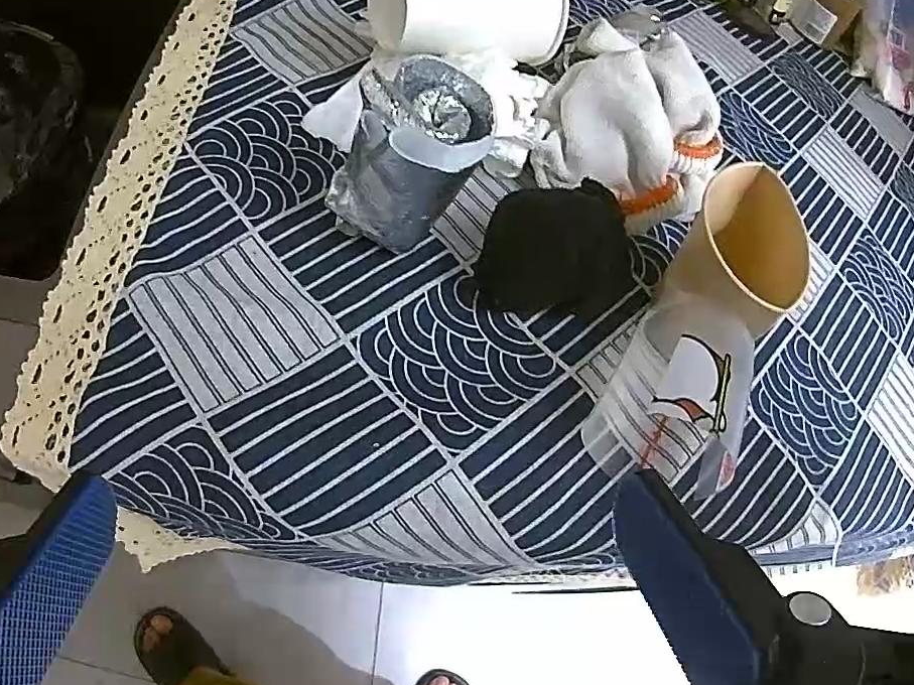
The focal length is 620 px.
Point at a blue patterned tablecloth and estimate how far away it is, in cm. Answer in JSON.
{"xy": [327, 358], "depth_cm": 27.7}
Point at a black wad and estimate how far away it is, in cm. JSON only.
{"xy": [553, 247], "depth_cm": 26.7}
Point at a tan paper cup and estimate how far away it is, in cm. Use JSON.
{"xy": [755, 237], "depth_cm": 25.9}
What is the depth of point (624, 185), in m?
0.304
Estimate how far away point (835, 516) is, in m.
0.256
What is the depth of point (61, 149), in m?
0.393
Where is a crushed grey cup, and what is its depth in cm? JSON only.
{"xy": [417, 156], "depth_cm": 21.6}
